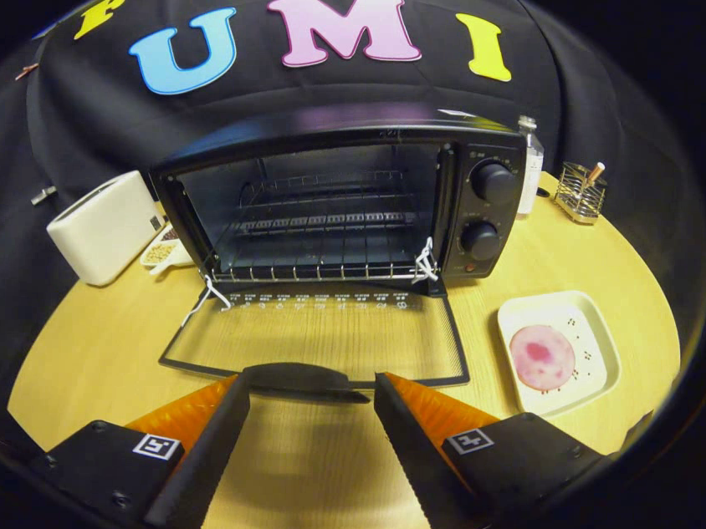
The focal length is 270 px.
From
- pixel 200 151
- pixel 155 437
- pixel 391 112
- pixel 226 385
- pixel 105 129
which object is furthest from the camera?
pixel 105 129

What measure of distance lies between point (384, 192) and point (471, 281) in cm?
19.0

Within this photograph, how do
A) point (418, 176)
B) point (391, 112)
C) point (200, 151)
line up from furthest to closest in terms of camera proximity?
point (418, 176), point (391, 112), point (200, 151)

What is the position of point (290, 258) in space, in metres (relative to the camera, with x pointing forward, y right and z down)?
(0.323, -0.074, -0.008)

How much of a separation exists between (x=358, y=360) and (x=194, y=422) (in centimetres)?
16.9

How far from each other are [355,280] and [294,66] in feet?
2.070

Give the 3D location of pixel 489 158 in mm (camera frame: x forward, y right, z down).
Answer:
(183, 112, -95)

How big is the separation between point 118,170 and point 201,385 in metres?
0.797

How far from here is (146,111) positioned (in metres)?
0.467

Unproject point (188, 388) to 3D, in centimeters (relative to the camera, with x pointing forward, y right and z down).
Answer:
(21.0, -15.8, 14.4)

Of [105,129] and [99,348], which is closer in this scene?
[99,348]

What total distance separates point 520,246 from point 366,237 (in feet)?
0.756

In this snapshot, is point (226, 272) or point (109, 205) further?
point (109, 205)

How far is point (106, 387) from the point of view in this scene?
0.197m

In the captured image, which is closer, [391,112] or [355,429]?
[355,429]

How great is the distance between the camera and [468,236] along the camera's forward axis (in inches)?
9.28

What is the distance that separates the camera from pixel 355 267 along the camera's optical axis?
9.97 inches

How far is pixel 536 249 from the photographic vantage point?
33.9cm

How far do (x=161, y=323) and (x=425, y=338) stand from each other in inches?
12.22

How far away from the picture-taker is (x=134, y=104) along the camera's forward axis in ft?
1.428

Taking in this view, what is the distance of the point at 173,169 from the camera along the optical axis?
7.10 inches

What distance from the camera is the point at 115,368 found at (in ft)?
0.722

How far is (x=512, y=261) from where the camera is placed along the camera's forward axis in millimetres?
324
